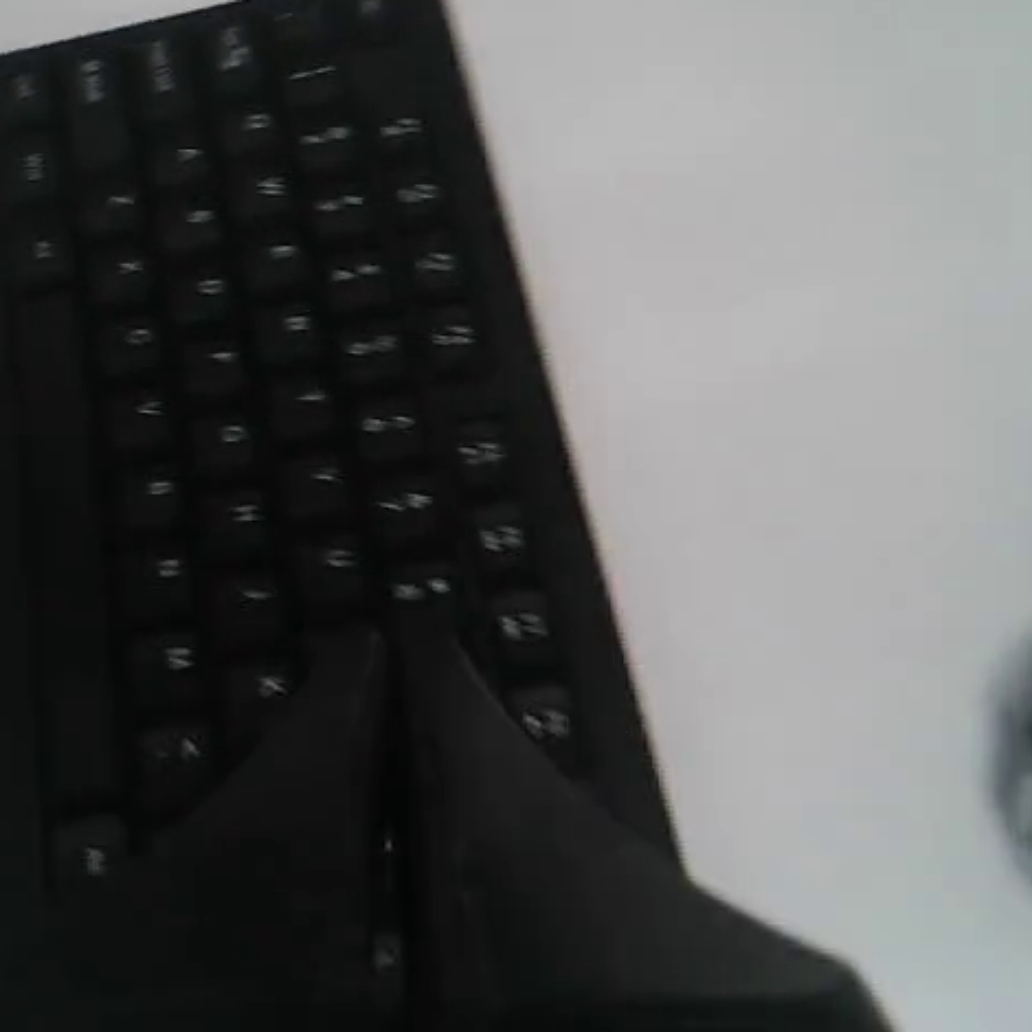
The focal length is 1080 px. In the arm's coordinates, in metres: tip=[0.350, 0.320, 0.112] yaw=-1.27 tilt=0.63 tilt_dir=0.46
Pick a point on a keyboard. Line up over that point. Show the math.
Keyboard: at (225, 396)
Spot straight below the gripper: (436, 764)
Gap right in the picture ≈ -0.049 m
Gap up in the picture ≈ 0.082 m
Picture right, in the arm's axes = (cos(yaw), sin(yaw)) = (cos(-1.27), sin(-1.27)) = (0.296, -0.955)
Picture up, in the arm's axes = (-sin(yaw), cos(yaw)) = (0.955, 0.296)
Move = gap right * picture right + gap up * picture up = -0.049 * (0.296, -0.955) + 0.082 * (0.955, 0.296) = (0.064, 0.071) m
Goal = tip + move = (0.350, 0.320) + (0.064, 0.071) = (0.414, 0.391) m
Distance to move = sqrt(0.064^2 + 0.071^2) = 0.096 m
Already lined up (within 0.02 m)? 0.096 >= 0.02, so no
